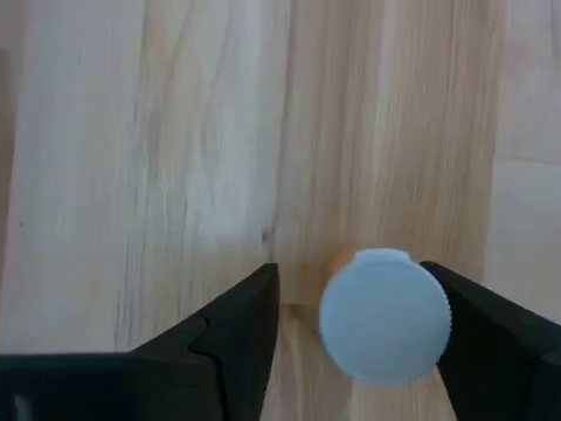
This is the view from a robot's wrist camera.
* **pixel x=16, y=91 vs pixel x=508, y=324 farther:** pixel x=16, y=91
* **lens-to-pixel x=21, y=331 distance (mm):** 147
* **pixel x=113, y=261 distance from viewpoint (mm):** 144
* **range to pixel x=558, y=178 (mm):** 128
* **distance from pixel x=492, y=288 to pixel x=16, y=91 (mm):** 190
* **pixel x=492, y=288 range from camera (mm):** 130
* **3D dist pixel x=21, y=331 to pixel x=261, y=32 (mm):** 142
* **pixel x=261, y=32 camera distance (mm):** 141
